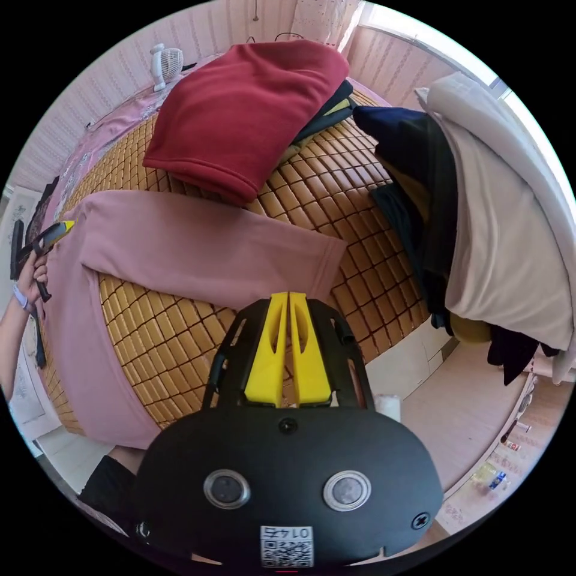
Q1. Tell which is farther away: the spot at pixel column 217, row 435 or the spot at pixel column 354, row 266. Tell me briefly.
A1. That would be the spot at pixel column 354, row 266.

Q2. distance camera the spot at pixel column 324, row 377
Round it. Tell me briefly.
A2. 6 cm from the camera.

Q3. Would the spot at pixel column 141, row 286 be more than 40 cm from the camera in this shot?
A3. No

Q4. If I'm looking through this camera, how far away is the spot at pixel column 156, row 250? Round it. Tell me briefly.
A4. I'd estimate 22 cm.

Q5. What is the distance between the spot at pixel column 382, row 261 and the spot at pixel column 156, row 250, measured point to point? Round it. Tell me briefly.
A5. Around 35 cm, point to point.

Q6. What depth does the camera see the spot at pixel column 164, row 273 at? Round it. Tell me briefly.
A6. I'd say 22 cm.

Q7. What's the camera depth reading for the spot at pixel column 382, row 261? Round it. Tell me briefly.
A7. It's roughly 22 cm from the lens.

